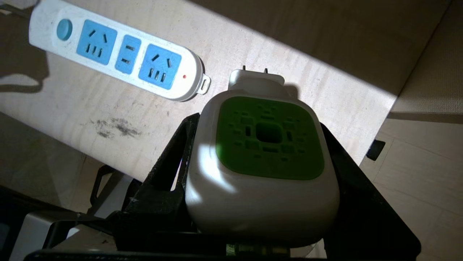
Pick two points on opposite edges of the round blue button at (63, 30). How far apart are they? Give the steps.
True size ≈ 2.1 cm
Edges: (61, 40), (67, 19)
Apparent size = √((67 − 61)² + (40 − 19)²) = 22 px
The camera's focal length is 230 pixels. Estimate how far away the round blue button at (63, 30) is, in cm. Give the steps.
Depth = focal length × true size / apparent size = 230 × 2.1 / 22 = 22.0 cm
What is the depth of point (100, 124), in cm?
25.9
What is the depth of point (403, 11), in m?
0.220
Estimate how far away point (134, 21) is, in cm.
24.3
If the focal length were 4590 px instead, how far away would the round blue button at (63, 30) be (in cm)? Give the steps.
Depth = focal length × true size / apparent size = 4590 × 2.1 / 22 = 438.1 cm
